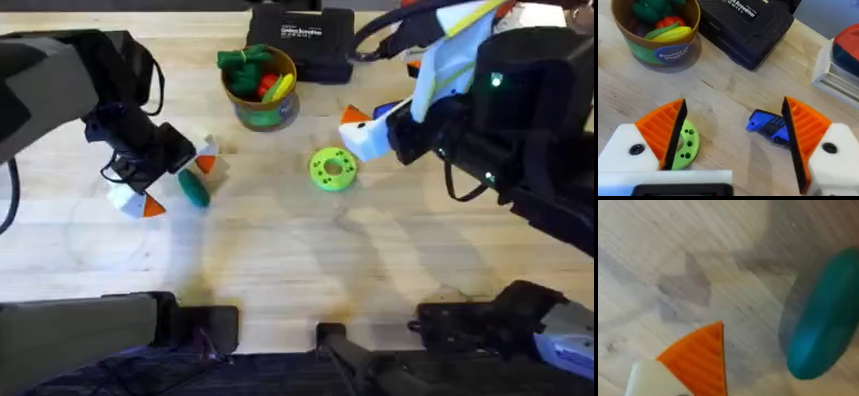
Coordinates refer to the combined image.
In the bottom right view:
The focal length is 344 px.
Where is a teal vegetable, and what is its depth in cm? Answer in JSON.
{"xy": [828, 313], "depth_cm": 18.9}
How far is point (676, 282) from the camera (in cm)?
20.9
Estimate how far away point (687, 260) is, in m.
0.200
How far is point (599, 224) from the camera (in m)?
0.187
